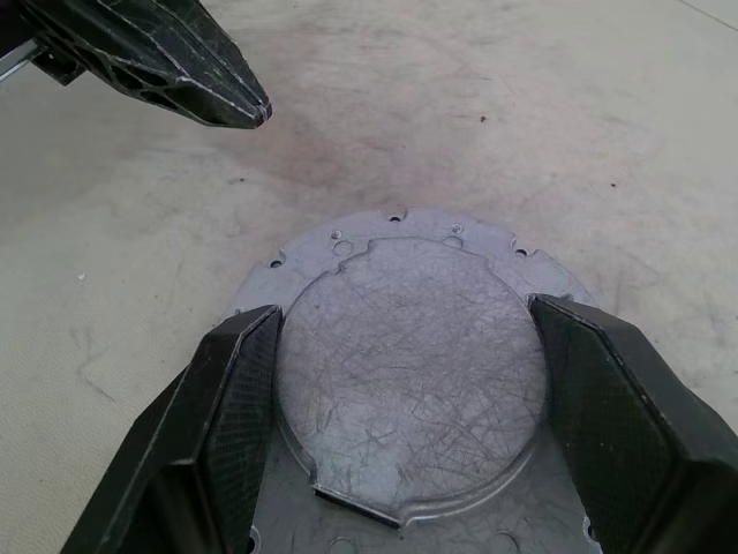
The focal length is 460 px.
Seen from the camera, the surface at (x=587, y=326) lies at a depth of 79 millimetres.
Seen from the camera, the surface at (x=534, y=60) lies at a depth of 197 millimetres.
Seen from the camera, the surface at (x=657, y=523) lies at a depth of 59 millimetres.
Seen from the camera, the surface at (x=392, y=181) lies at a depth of 162 millimetres.
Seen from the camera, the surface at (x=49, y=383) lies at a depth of 119 millimetres.
